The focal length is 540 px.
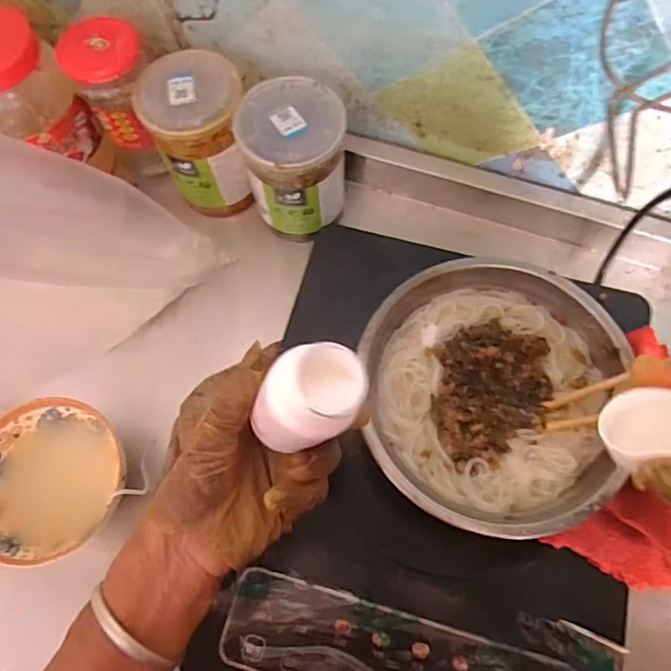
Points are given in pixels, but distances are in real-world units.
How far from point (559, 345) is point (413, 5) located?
0.854 feet

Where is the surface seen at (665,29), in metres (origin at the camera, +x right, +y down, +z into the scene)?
(0.201, -0.186, 0.322)

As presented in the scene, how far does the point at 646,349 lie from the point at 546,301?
8.2cm

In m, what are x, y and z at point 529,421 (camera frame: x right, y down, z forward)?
(0.131, 0.058, 0.367)

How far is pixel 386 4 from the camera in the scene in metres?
0.378

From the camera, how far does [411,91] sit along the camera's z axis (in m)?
0.440

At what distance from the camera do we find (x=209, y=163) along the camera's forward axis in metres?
0.453

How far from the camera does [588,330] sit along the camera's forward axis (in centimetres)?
37.7

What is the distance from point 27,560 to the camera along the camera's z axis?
0.383m

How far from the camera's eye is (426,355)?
1.264ft

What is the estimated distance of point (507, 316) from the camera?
1.296 ft

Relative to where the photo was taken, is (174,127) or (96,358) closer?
(174,127)

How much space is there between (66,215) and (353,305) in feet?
0.720

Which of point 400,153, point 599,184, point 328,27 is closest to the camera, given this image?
point 328,27

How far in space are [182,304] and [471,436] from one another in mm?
288

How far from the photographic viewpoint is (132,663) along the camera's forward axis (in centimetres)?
27.0

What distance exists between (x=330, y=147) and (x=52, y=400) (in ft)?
0.932

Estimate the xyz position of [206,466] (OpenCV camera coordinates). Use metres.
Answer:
(-0.063, 0.065, 0.269)

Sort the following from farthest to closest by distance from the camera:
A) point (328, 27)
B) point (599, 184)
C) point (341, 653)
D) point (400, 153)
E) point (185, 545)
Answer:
point (400, 153), point (599, 184), point (328, 27), point (341, 653), point (185, 545)

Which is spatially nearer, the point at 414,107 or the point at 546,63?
the point at 546,63

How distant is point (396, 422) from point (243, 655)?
0.181 meters

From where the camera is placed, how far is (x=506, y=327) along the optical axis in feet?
1.272

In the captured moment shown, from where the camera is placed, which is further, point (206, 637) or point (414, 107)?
point (414, 107)
